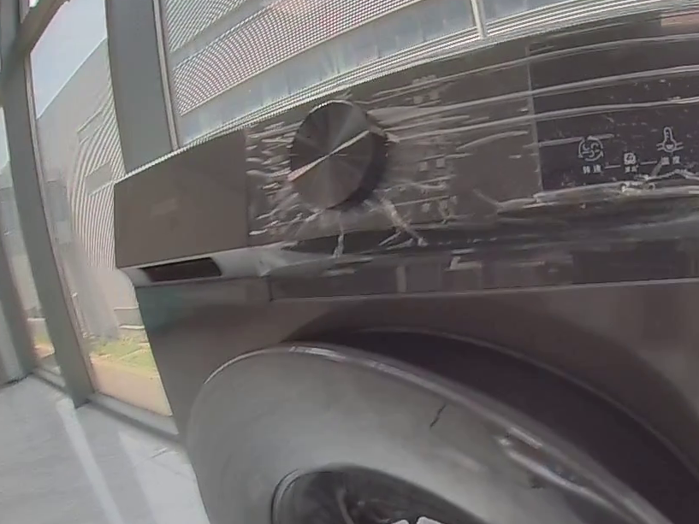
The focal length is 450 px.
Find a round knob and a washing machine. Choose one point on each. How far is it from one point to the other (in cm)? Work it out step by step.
Round knob: at (338, 153), depth ≈ 23.0 cm
Washing machine: at (589, 295), depth ≈ 20.0 cm
Gap across the image ≈ 14.3 cm
Depth gap = 23.0 − 20.0 = 3.0 cm
Total distance = √(gap across the image² + depth gap²) = √(14.3² + 3.0²) = 14.6 cm
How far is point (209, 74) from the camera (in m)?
1.104
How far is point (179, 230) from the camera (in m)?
0.321
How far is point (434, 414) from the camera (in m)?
0.187
